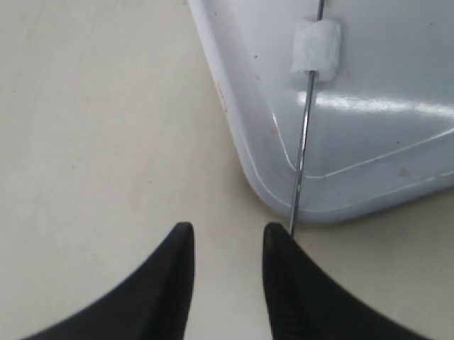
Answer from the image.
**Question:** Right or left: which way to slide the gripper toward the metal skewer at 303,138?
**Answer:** Right!

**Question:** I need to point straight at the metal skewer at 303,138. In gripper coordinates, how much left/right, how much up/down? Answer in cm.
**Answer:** Move 3.3 cm right and 2.3 cm up.

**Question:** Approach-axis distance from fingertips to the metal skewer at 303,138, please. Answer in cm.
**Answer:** The metal skewer at 303,138 is 5.1 cm ahead.

